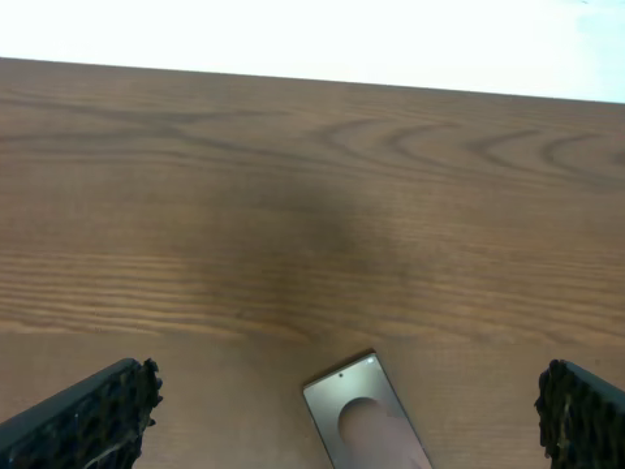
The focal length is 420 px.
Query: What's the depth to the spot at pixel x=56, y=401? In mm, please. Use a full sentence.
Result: The distance between the lens and the spot at pixel x=56, y=401 is 76 millimeters.
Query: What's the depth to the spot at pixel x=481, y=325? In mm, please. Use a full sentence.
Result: The distance between the lens and the spot at pixel x=481, y=325 is 416 millimeters.
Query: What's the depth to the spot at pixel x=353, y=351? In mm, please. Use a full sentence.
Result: The distance between the lens and the spot at pixel x=353, y=351 is 403 millimeters.
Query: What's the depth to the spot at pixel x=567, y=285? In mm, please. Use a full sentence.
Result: The distance between the lens and the spot at pixel x=567, y=285 is 437 millimeters.
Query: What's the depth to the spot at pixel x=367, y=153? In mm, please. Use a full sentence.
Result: The distance between the lens and the spot at pixel x=367, y=153 is 519 millimeters.
